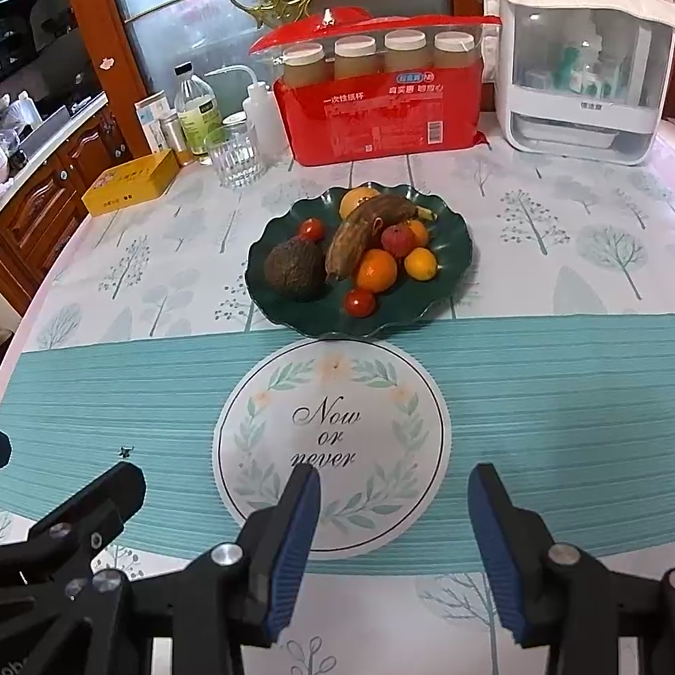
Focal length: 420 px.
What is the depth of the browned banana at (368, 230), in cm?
42.0
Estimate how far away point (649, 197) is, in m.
0.498
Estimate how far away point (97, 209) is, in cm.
61.1
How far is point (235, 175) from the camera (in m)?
0.574
